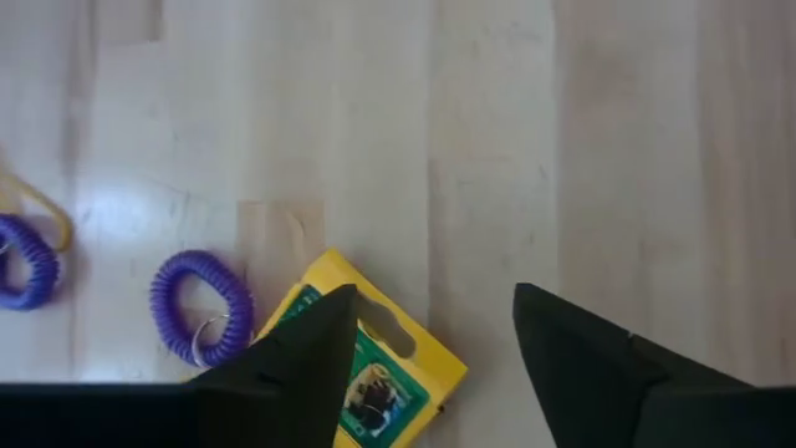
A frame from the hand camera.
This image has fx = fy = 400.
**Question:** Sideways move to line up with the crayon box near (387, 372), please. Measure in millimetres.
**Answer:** 15 mm left

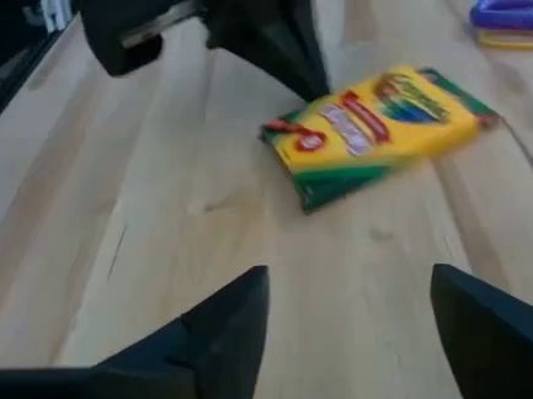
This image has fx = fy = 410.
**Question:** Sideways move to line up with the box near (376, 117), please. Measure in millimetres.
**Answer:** 18 mm right

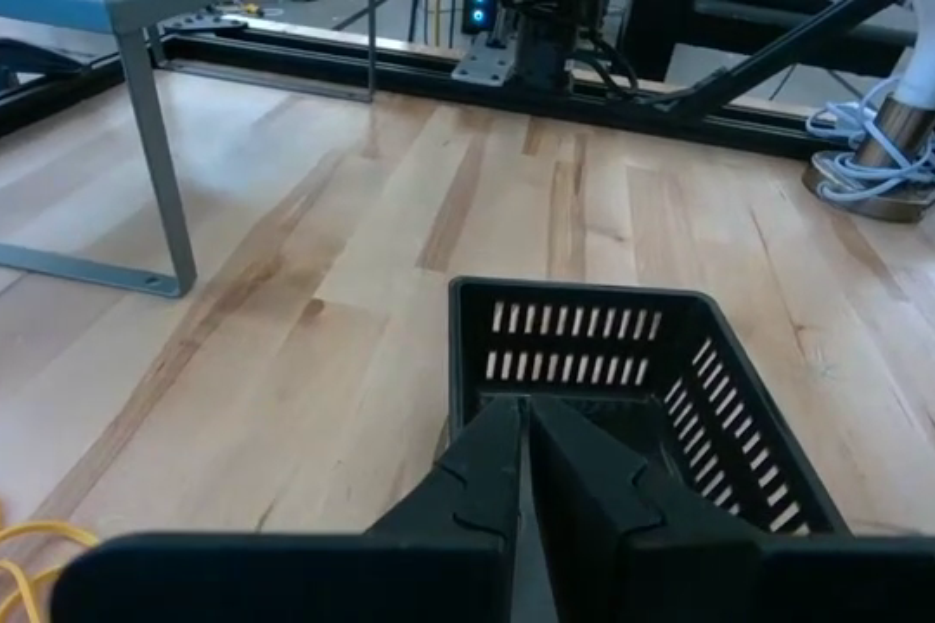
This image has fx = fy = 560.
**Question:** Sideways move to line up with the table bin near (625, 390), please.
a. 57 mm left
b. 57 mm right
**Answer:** b

